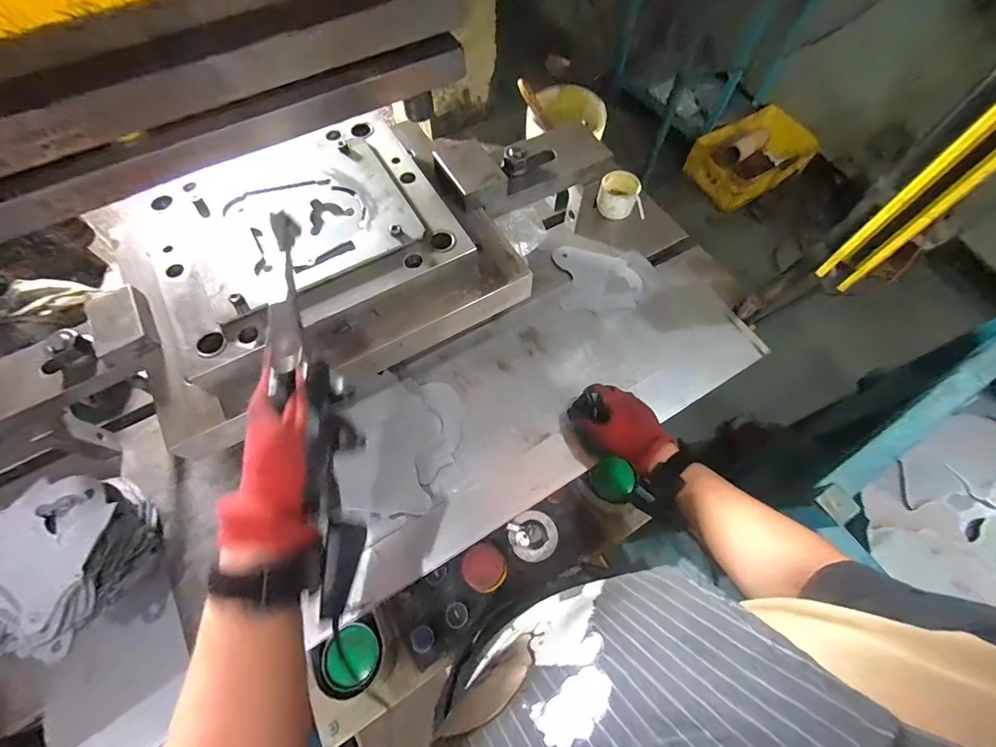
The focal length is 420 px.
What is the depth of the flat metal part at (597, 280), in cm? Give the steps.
Edges: (552, 252), (636, 305)
True size ≈ 16.3 cm
Apparent size = √((636 - 552)² + (305 - 252)²) = 99 px
Depth = focal length × true size / apparent size = 420 × 16.3 / 99 = 69.2 cm
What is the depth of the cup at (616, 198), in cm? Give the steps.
Edges: (619, 170), (619, 220)
True size ≈ 8.8 cm
Apparent size = 220 - 170 = 50 px
Depth = focal length × true size / apparent size = 420 × 8.8 / 50 = 73.9 cm
